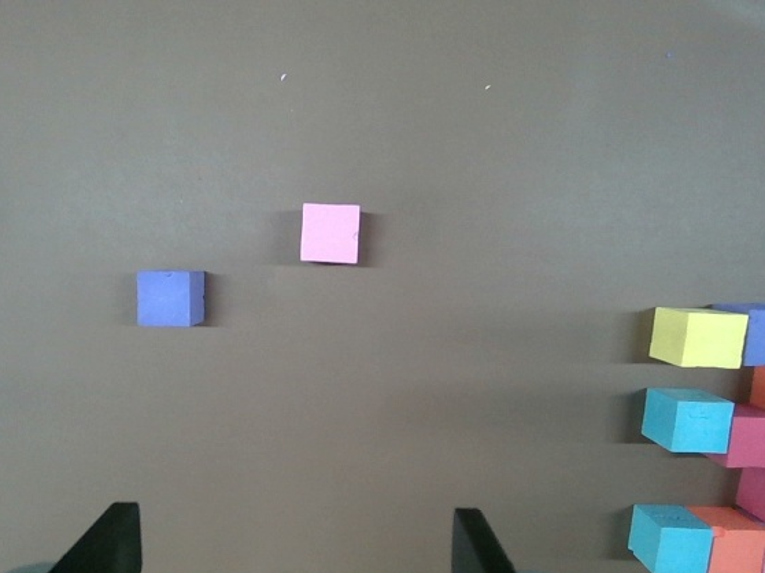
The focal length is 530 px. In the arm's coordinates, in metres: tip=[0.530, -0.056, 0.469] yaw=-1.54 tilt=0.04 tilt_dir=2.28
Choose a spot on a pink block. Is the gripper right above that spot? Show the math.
Pink block: pixel (331, 226)
Where the gripper would land: (335, 341)
Offset right in the image ≈ -0.001 m
Offset up in the image ≈ 0.129 m
Image right, in the arm's axes = (cos(yaw), sin(yaw)) = (cos(-1.54), sin(-1.54)) = (0.031, -1.000)
Image up, in the arm's axes = (-sin(yaw), cos(yaw)) = (1.000, 0.031)
Move = offset right × image right + offset up × image up = -0.001 × (0.031, -1.000) + 0.129 × (1.000, 0.031) = (0.129, 0.005) m
New position = tip + move = (0.530, -0.056) + (0.129, 0.005) = (0.659, -0.051) m
Distance to move = √(0.129² + 0.005²) = 0.129 m
Lined up (within 0.02 m)? 0.129 ≥ 0.02, so no
